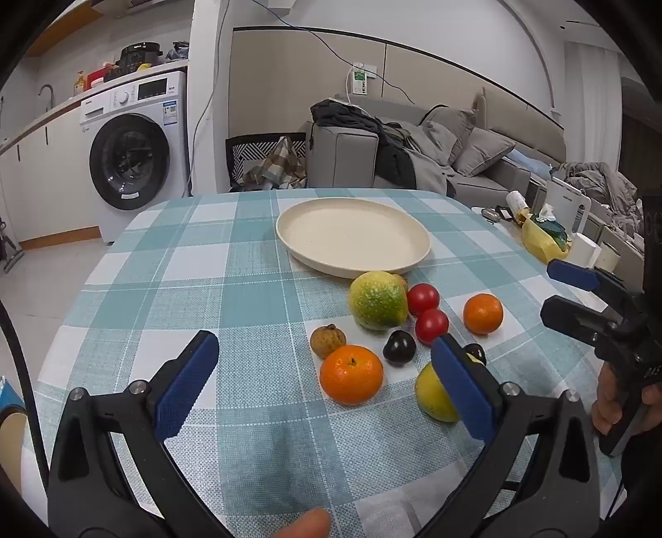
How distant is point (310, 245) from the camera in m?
0.38

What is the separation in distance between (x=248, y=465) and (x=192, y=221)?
0.44 meters

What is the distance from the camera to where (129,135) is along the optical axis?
0.93 meters

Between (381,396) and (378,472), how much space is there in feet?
0.23

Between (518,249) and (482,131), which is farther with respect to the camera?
(482,131)

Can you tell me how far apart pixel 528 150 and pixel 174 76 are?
3.36 metres

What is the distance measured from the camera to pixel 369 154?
3.825ft

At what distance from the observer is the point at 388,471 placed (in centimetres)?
13.5

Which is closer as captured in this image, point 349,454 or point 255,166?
point 349,454

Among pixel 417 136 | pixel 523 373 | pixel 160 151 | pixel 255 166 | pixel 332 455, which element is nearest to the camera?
pixel 332 455

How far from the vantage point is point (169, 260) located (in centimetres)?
33.8

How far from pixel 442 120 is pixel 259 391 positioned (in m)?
1.91

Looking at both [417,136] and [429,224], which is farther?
[417,136]

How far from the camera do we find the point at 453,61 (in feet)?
5.14

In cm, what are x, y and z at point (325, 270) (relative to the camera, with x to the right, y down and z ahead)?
(0.0, 1.2, 31.1)

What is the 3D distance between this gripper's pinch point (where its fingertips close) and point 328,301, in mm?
164

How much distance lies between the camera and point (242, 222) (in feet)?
1.48

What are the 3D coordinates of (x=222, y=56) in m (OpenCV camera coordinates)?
(-0.605, -1.209, 1.049)

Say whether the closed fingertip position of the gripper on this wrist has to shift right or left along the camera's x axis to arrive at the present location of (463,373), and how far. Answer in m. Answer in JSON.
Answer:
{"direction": "right", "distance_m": 0.051}

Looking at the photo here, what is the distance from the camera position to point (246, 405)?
0.18 metres

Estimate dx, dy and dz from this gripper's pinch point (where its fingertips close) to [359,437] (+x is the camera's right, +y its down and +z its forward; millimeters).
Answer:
(27, 102, 31)

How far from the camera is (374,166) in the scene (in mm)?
1211

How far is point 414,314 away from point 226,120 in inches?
73.53

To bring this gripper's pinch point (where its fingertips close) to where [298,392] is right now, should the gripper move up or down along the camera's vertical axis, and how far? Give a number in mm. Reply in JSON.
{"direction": "down", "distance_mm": 77}

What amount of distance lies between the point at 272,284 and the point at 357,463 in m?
0.23

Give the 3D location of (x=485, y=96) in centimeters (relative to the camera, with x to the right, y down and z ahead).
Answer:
(155.5, -160.1, 171.6)

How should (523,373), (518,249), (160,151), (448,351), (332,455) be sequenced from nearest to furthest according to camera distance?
(448,351) < (332,455) < (523,373) < (518,249) < (160,151)
